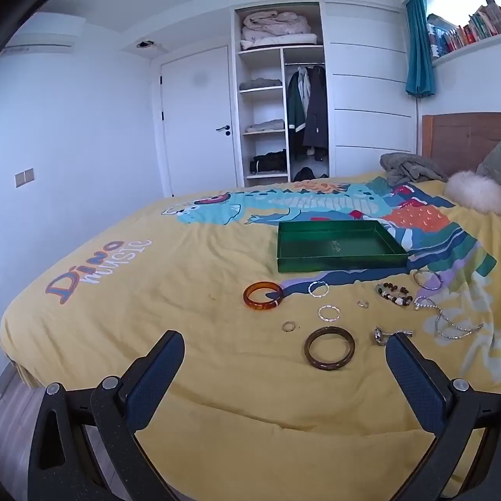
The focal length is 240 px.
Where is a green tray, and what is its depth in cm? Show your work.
Location: (308, 246)
Opposite edges: (277, 247), (397, 242)
Size in the image = sqrt((397 - 277)^2 + (247 - 242)^2) = 120 px
Actual size: about 31.3 cm
Distance = focal length * actual size / size in the image = 240 * 31.3 / 120 = 62.6 cm
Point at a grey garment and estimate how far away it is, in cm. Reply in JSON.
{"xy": [261, 82], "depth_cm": 150.1}
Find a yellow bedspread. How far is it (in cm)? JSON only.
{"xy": [248, 421], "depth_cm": 24.1}
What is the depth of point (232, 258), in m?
0.578
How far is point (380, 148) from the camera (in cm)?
160.1
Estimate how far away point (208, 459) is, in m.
0.187
